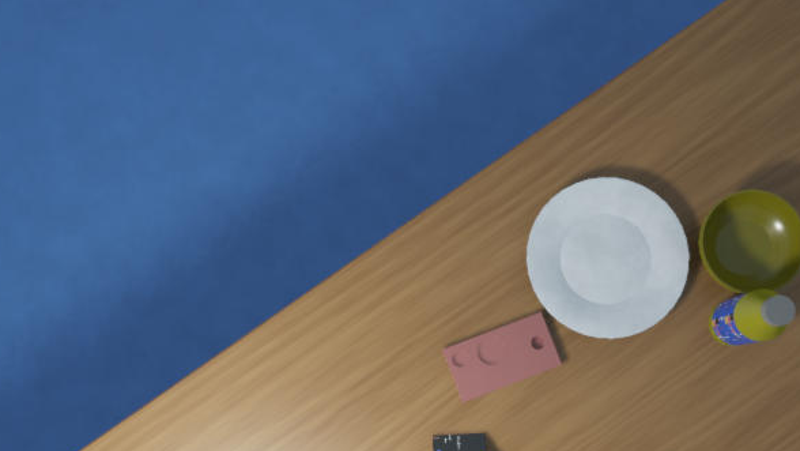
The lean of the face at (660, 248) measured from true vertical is 68°.
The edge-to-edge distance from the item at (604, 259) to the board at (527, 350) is 0.3 inches.
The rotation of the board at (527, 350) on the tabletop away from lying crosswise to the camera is 21°.
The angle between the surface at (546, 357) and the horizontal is 1°.
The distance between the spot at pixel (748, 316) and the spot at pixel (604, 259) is 7.4 inches.
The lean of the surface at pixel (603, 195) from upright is 72°.
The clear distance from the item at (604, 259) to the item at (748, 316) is 1.7 inches.
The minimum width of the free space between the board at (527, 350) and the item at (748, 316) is 6.9 inches.
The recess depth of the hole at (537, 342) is 0.3 inches.
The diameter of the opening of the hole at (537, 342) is 0.6 inches.
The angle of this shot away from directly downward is 10°.
